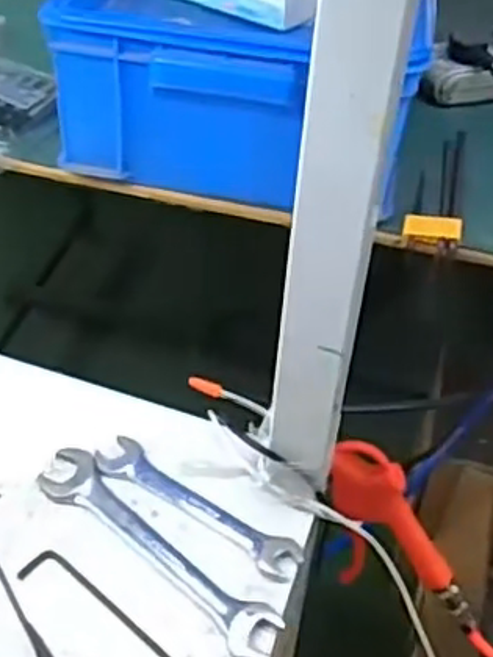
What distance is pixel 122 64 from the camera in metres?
0.565

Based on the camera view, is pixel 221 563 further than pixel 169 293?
No

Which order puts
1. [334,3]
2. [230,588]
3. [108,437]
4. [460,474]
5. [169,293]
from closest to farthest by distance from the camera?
[334,3] < [230,588] < [108,437] < [460,474] < [169,293]

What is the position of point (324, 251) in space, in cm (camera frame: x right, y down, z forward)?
(4.1, -4.2, 46.6)

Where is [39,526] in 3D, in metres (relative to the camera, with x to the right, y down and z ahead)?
(-0.138, 0.132, 0.588)

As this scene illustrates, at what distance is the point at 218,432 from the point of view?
65.3 centimetres

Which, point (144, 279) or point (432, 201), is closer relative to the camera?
point (432, 201)

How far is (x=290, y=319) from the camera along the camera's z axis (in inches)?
20.13

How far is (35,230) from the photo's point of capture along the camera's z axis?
5.289 ft

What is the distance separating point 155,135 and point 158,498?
253 mm

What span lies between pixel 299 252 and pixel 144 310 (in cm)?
118.2

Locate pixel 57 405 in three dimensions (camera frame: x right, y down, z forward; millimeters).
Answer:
(-145, 59, 665)

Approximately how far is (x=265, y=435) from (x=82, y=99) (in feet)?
0.862

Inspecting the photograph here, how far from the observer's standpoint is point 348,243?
1.501 ft

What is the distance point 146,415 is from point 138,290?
0.986 m

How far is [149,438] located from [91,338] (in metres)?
0.971

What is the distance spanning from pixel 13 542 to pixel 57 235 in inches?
43.72

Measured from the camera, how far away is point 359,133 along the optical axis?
1.336ft

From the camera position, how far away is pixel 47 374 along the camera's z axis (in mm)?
700

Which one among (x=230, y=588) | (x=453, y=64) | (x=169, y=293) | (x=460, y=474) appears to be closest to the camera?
(x=230, y=588)

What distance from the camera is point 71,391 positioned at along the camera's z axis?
680 mm

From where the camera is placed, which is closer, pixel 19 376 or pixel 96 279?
pixel 19 376

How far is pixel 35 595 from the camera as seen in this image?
1.832 ft
